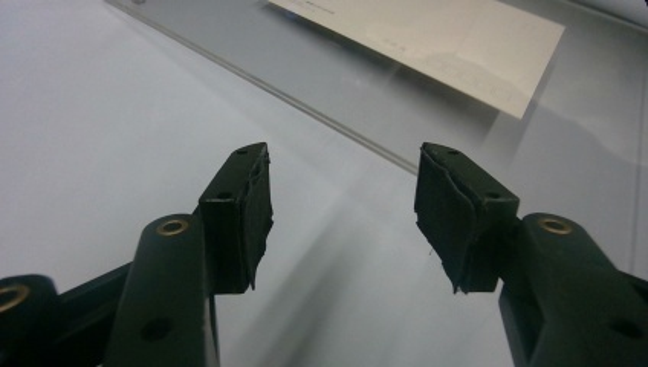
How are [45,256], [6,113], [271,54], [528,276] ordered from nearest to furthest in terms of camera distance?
[528,276], [45,256], [6,113], [271,54]

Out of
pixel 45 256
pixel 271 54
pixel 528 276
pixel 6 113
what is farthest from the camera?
pixel 271 54

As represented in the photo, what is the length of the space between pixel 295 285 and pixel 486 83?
0.188m

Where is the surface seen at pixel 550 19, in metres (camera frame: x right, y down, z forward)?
(0.216, -0.157, 0.313)

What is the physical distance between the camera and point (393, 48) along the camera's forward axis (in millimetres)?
227

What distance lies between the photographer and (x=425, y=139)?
0.184m

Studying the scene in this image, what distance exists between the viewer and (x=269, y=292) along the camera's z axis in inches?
4.86

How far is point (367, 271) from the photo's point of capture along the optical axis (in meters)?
0.135

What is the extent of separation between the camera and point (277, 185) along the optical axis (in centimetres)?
15.0

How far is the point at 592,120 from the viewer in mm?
226

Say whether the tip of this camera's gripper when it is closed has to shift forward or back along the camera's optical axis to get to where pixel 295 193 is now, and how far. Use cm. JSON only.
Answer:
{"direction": "forward", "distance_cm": 4.2}

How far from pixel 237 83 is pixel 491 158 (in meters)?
0.148

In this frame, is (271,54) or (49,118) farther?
(271,54)

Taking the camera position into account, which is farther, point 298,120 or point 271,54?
point 271,54

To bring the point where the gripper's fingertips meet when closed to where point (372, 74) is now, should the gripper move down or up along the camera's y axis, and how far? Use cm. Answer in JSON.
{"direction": "up", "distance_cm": 6.5}

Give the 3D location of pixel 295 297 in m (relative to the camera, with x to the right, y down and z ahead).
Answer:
(-0.011, 0.043, 0.124)

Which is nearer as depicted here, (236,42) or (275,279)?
(275,279)

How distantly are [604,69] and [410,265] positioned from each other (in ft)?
0.883

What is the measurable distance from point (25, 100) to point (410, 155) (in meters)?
0.186

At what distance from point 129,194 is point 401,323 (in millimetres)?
120

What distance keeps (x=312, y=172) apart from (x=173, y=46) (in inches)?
4.51

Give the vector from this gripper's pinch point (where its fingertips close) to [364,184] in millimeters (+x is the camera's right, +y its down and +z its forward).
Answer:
(15, 5, 52)

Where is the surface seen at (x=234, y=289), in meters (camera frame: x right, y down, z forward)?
(-0.022, 0.026, 0.081)

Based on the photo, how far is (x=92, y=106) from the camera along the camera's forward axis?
15.6cm

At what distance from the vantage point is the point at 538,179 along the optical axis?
0.183 m

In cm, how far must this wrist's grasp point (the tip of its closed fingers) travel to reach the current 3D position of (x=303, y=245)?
4.4

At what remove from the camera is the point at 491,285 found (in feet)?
0.267
